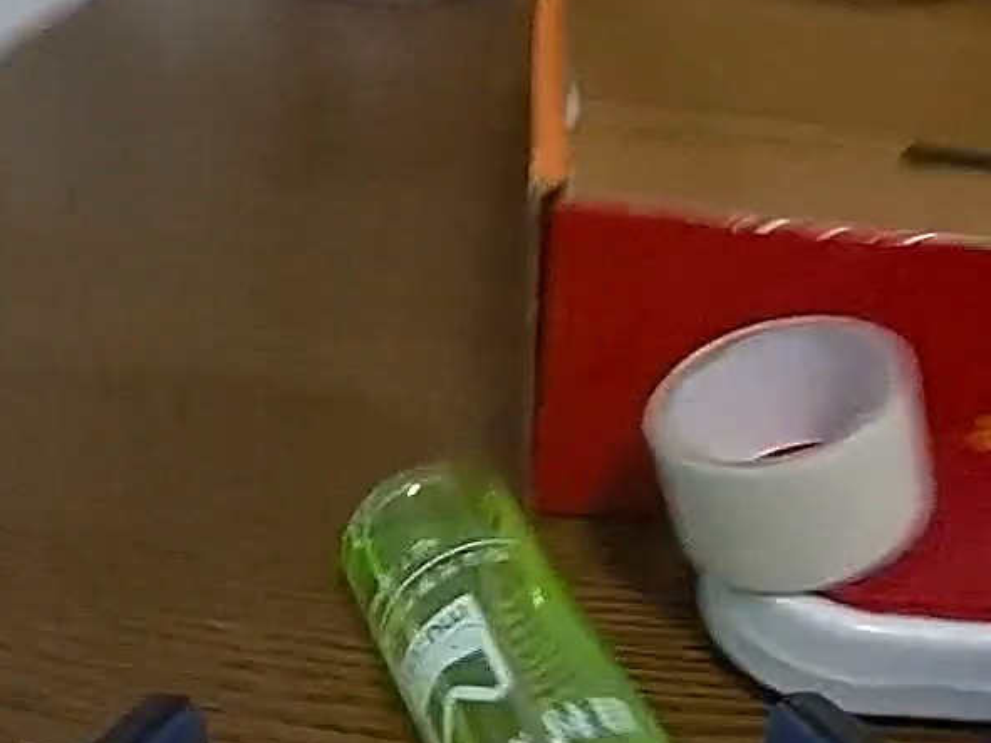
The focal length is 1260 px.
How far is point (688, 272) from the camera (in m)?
0.22
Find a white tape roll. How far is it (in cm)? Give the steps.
Position in the image: (807, 480)
Endpoints: (662, 489), (923, 424)
Apparent span = √((923 - 662)² + (489 - 424)²) = 269 px
True span ≈ 4.4 cm
Depth = focal length · true span / apparent span = 1260 · 4.4 / 269 = 20.6 cm
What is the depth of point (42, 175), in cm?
39.7
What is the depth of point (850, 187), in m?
0.41
